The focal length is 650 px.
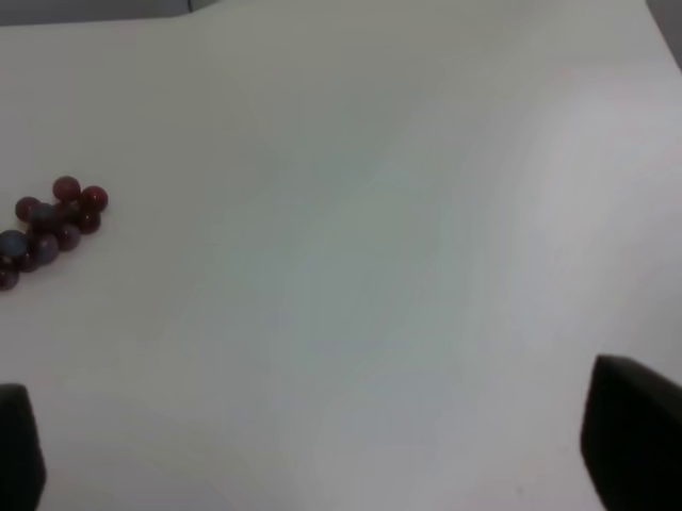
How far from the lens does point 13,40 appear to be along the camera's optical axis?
0.581 metres

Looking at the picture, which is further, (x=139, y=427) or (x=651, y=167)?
(x=651, y=167)

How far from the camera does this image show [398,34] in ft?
1.869

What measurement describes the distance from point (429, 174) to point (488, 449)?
205 mm

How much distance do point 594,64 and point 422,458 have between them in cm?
36.2

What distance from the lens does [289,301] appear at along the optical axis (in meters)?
0.421

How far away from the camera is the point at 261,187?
476mm

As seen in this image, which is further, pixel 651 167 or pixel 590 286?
pixel 651 167

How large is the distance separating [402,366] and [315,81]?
265 mm

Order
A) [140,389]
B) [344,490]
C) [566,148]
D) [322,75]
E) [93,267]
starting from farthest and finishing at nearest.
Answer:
[322,75] → [566,148] → [93,267] → [140,389] → [344,490]

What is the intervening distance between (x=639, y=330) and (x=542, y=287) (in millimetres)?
62

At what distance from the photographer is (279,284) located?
16.86 inches

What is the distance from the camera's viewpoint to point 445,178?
476mm

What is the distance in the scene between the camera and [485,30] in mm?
569

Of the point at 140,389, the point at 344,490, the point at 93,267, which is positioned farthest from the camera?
the point at 93,267

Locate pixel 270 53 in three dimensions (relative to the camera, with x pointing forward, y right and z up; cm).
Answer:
(56.1, -6.6, 18.4)

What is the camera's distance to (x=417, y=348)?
400 millimetres

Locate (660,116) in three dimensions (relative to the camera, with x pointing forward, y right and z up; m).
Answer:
(0.504, 0.239, 0.117)

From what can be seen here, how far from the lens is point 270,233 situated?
1.484 ft

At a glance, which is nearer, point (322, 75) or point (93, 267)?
point (93, 267)

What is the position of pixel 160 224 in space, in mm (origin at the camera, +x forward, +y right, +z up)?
(459, -131, 32)

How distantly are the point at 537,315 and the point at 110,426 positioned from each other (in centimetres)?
26.4

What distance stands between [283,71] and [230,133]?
0.080 m
